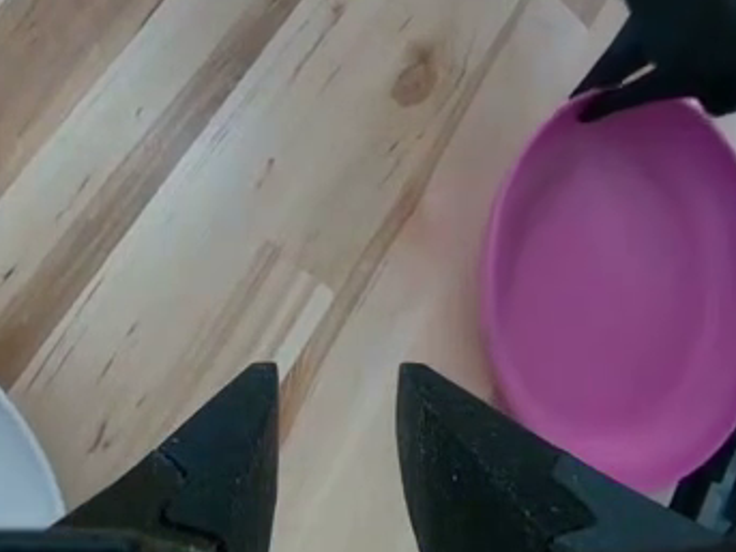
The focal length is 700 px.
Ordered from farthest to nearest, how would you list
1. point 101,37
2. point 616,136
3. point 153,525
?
point 616,136, point 101,37, point 153,525

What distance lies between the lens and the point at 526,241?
358 mm

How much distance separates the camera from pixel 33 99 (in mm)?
249

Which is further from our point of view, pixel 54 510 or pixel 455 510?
pixel 54 510

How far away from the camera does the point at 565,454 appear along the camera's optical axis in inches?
3.04

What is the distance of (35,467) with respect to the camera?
0.22m

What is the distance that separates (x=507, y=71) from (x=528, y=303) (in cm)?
11.8

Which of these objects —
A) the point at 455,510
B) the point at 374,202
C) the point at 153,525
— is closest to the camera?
the point at 153,525

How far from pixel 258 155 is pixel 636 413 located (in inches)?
9.54

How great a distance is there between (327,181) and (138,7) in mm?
107

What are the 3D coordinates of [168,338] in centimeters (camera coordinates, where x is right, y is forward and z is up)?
(-8.0, 26.9, -2.5)

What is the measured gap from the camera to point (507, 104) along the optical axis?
0.36 meters

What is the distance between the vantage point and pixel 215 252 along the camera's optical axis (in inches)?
11.08

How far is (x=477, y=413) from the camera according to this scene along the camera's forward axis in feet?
0.29

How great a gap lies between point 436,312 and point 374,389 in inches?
1.91

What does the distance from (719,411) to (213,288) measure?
279 mm

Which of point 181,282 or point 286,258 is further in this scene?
point 286,258

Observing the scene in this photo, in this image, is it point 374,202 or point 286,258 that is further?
point 374,202

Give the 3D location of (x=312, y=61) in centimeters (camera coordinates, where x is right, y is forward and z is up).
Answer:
(-2.6, 31.0, 9.6)

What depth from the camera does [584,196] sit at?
1.241ft

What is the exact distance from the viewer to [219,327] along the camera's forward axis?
280 mm

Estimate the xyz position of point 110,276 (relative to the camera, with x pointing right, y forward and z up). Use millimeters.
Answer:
(-100, 259, 0)

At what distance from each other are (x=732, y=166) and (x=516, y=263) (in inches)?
5.44
